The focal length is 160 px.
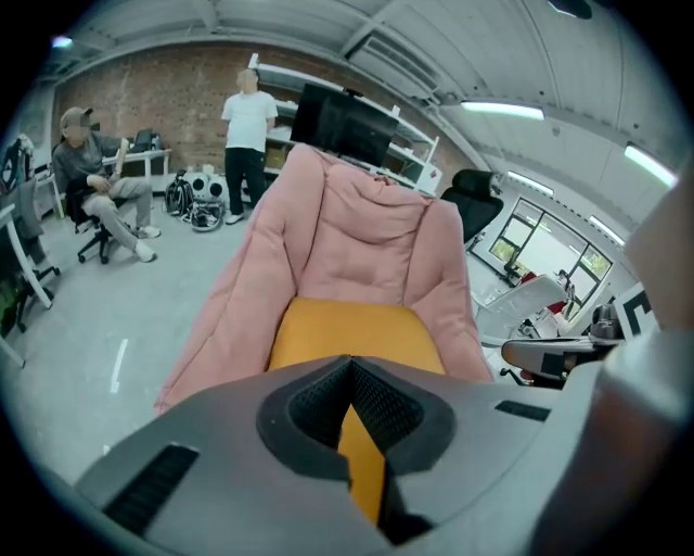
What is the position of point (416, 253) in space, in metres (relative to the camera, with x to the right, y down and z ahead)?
(0.224, -0.076, 0.529)

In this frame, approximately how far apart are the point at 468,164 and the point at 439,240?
526.1 centimetres

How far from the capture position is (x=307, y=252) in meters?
0.460

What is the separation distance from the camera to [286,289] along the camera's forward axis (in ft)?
1.169

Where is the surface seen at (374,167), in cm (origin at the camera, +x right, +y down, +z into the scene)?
(35.6, -162.9, 218.7)

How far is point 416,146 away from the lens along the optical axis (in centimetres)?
266.8

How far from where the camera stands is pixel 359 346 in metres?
0.301

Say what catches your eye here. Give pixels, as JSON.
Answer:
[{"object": "brick wall", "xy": [163, 98]}]

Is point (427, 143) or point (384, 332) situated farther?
point (427, 143)

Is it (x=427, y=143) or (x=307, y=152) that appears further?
(x=427, y=143)

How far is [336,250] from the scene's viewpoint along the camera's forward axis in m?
0.499

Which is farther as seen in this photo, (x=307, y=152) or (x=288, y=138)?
(x=288, y=138)

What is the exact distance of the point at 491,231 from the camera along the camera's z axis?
4.428 metres

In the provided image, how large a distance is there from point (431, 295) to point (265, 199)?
53.1cm

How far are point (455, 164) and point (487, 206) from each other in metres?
4.338

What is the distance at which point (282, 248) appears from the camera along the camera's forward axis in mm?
370

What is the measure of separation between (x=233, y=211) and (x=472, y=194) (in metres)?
2.200

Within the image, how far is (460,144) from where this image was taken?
2868 millimetres
